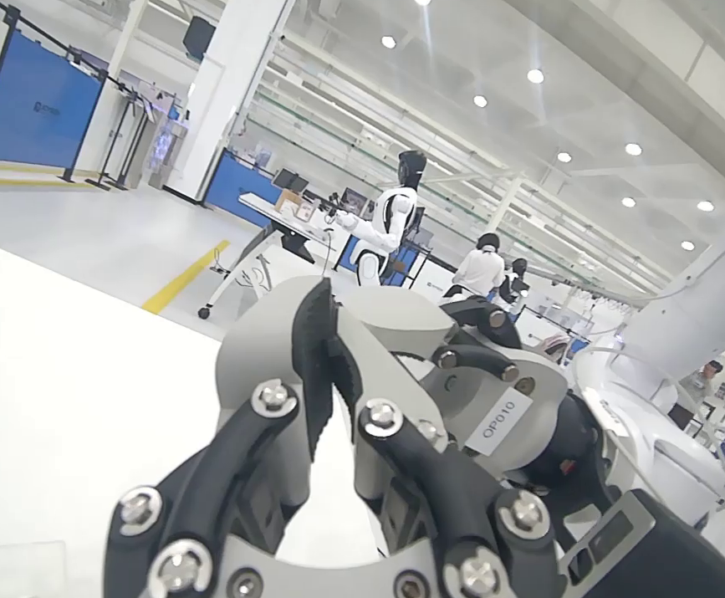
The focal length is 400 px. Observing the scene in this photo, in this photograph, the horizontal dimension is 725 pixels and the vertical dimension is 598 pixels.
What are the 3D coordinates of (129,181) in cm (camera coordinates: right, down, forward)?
(-272.7, -138.4, 443.8)

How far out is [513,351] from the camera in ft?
0.634

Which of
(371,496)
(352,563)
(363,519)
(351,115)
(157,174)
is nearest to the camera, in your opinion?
(371,496)

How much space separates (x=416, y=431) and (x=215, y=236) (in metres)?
4.562

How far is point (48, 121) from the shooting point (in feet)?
9.378

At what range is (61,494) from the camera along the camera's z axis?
0.258 meters

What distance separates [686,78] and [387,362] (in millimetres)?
5438

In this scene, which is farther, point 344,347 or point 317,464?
point 317,464

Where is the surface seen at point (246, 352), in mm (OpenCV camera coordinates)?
(-29, 13, 98)

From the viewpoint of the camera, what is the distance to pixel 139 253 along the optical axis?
279.5 cm

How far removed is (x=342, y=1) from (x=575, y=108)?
3167mm

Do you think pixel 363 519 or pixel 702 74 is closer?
pixel 363 519

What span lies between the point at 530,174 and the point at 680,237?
2.371 meters

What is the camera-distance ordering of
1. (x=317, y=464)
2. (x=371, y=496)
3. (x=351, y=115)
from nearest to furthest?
1. (x=371, y=496)
2. (x=317, y=464)
3. (x=351, y=115)

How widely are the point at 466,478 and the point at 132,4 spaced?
6089 millimetres

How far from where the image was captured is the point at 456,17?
460.1 cm

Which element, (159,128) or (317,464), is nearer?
(317,464)

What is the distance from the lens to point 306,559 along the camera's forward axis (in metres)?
0.326

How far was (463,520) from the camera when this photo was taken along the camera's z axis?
68mm

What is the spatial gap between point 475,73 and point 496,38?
48.2 cm

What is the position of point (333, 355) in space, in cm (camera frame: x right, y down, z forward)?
(-0.8, 1.6, 11.4)

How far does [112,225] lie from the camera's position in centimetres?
304.3

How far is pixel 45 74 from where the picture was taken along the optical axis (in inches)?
102.54
